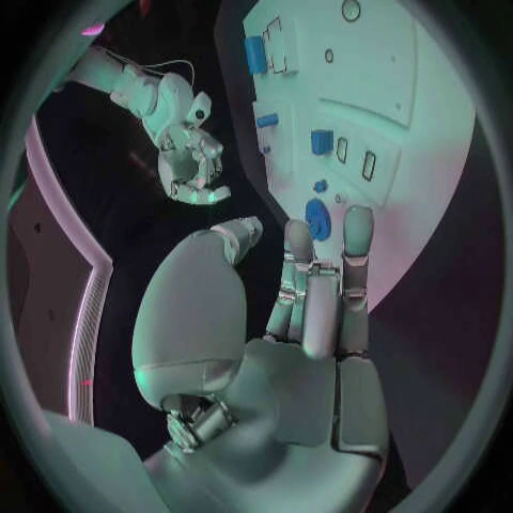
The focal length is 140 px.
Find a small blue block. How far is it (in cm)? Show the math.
Pixel: (321, 139)
Endpoints: (322, 130), (322, 154)
Apparent span = 154 - 130 = 24 px
Real span ≈ 2.2 cm
Depth = focal length · real span / apparent span = 140 · 2.2 / 24 = 12.8 cm
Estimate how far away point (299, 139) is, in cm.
20.0
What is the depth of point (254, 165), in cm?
48.7
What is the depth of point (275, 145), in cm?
27.0
